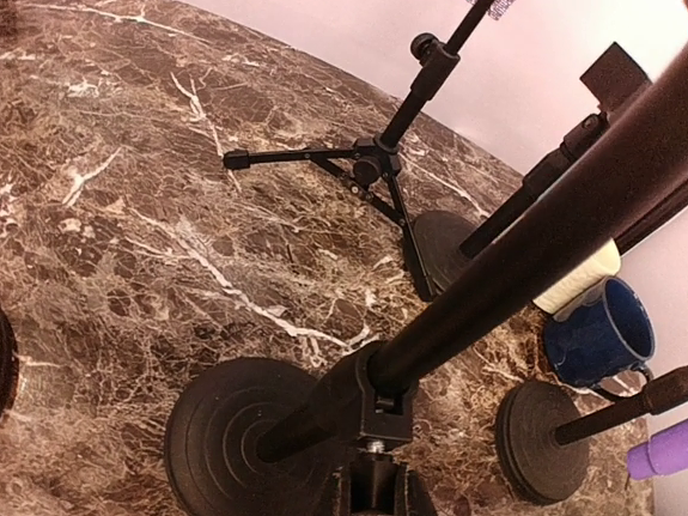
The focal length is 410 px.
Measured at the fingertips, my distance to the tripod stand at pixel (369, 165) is 25.1 centimeters.
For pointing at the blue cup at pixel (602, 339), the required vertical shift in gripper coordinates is down.
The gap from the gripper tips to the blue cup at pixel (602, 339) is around 30.0 centimeters.
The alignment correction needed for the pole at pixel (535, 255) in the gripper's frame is 2.5 centimeters right and 6.5 centimeters up.
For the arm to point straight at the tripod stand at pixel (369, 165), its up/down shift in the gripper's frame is 3.4 centimeters up.
